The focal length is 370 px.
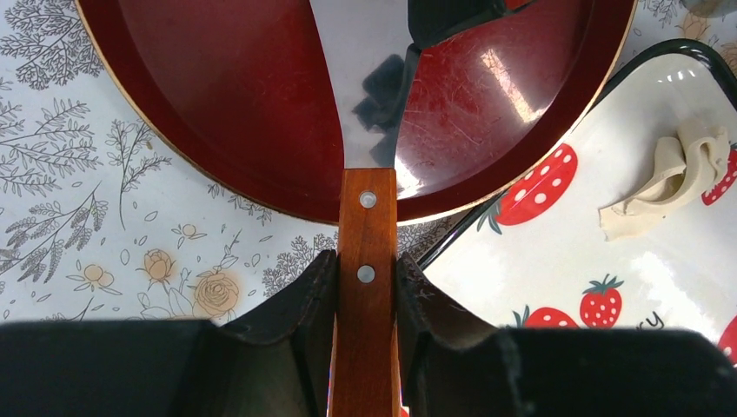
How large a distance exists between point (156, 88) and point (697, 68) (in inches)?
12.88

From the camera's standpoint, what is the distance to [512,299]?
255 millimetres

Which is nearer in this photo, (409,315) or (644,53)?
(409,315)

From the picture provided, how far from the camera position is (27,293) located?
0.737 ft

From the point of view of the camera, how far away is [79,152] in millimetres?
215

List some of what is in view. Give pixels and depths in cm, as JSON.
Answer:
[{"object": "dough", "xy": [669, 179], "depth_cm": 24.1}]

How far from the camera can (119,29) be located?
7.76 inches

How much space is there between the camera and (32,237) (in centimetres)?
22.0

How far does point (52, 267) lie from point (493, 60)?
0.296 m

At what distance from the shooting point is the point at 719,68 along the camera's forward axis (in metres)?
0.230

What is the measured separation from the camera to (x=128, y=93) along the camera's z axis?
0.616 feet

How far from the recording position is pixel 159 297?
0.233m

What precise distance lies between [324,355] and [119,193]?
0.191 m

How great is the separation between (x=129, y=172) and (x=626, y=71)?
30.4cm

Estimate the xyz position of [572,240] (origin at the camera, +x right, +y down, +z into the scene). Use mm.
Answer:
(137, 19, 253)

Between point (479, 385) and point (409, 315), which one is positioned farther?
point (409, 315)

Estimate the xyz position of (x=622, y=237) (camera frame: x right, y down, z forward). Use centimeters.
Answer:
(17.5, 1.7, 25.6)

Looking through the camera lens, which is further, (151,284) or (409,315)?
(151,284)
